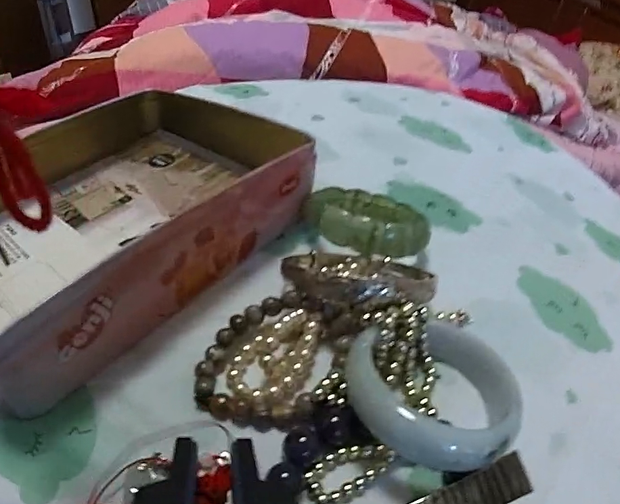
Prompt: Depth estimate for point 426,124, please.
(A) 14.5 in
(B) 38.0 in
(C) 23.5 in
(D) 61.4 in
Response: (A) 14.5 in

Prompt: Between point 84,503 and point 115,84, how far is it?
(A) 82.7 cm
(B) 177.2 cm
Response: (A) 82.7 cm

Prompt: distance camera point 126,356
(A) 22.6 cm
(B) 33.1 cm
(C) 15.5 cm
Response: (C) 15.5 cm

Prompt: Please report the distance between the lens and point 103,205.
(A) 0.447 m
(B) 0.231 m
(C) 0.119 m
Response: (B) 0.231 m

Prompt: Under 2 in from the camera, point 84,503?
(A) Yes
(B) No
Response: (B) No

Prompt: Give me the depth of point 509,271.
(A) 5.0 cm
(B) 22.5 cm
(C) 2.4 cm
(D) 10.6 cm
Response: (B) 22.5 cm

